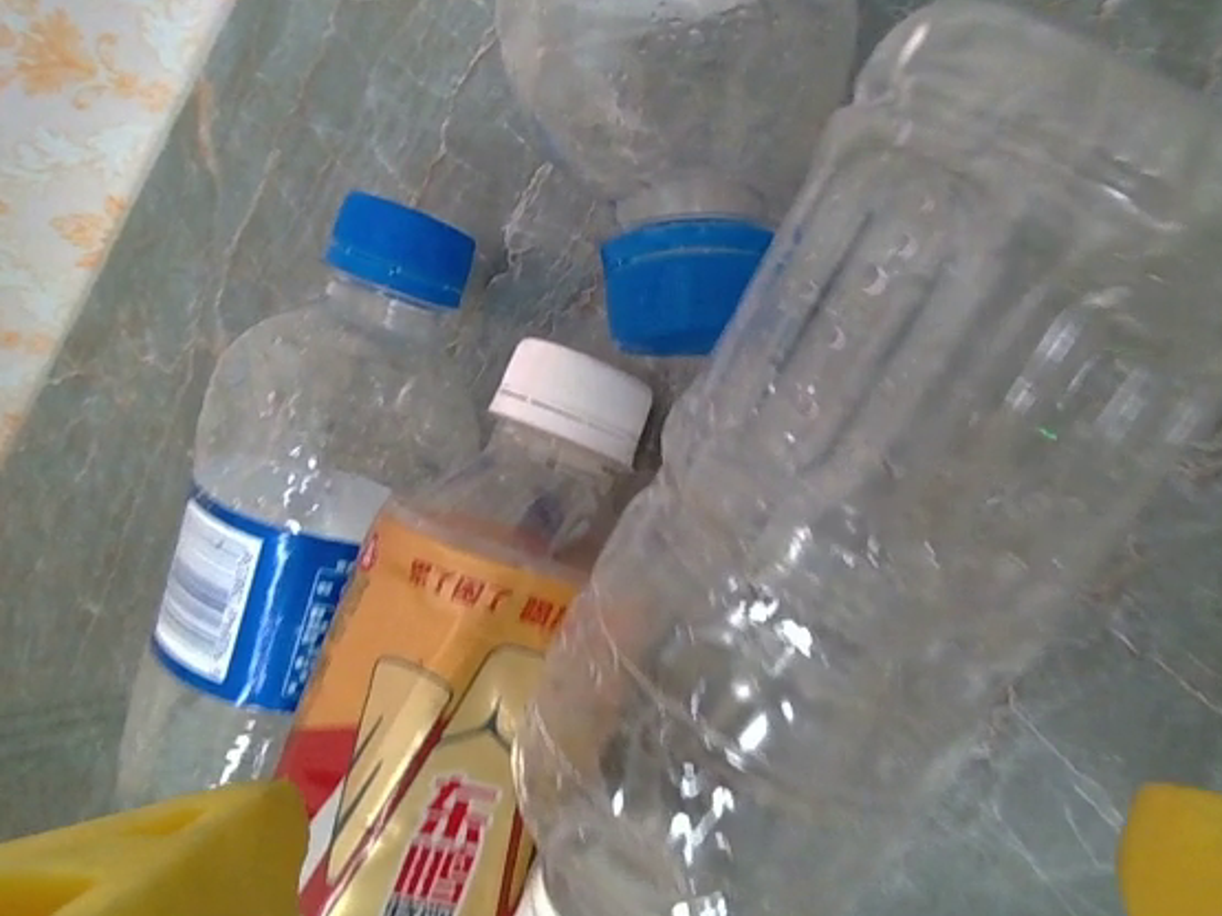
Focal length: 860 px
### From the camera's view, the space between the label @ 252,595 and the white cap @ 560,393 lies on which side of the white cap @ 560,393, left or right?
Left

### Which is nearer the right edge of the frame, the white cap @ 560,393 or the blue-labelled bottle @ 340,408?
The white cap

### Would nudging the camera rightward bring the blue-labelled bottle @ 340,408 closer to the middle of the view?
No

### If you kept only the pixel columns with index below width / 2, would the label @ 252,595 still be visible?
Yes

